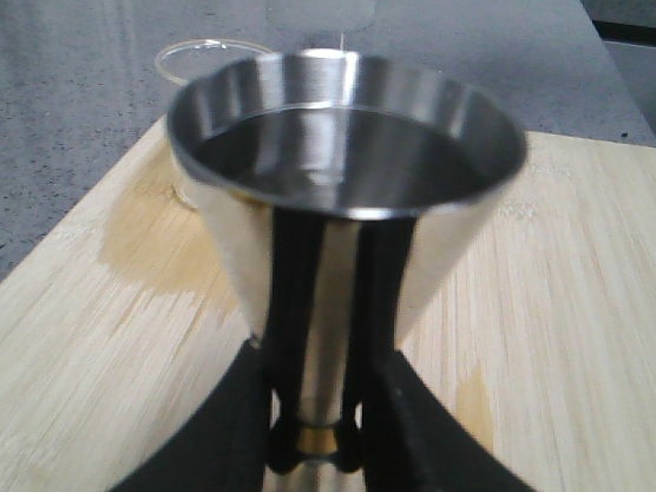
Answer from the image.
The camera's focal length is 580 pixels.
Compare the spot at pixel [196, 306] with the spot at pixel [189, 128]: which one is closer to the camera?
The spot at pixel [189, 128].
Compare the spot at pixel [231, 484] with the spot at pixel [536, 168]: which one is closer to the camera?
The spot at pixel [231, 484].
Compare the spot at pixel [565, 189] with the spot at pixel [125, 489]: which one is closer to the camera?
The spot at pixel [125, 489].
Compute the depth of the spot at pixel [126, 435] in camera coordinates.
~16.8 centimetres.
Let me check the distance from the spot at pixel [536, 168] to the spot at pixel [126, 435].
~23.3 centimetres.
